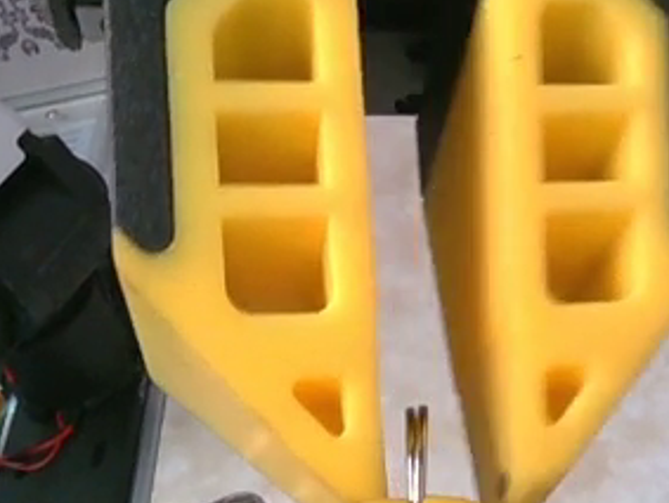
How far away from the viewer does the spot at x=50, y=218 sit?
A. 4.2 inches
B. 17.1 inches
C. 8.5 inches
D. 34.4 inches
B
Now determine: the spot at x=180, y=296 or the spot at x=83, y=312, which is farther from the camera?
A. the spot at x=180, y=296
B. the spot at x=83, y=312
B
How far from the spot at x=50, y=218 is the spot at x=180, y=296?
A. 39.4 inches
B. 23.5 inches
C. 14.1 inches
C
Which of the spot at x=86, y=301 or the spot at x=256, y=48 is the shorter distance from the camera?
A. the spot at x=86, y=301
B. the spot at x=256, y=48
B
Can you estimate how far the spot at x=256, y=48 is from the spot at x=230, y=456?
A. 7.3 inches
B. 15.2 inches
B
Estimate depth: the spot at x=230, y=456.
A. 10.7 inches
B. 18.5 inches
C. 32.0 inches
B
Checking: how far is the spot at x=641, y=74 from my camera right now?
A. 1.5 inches
B. 2.5 inches
C. 4.1 inches
D. 0.9 inches
C
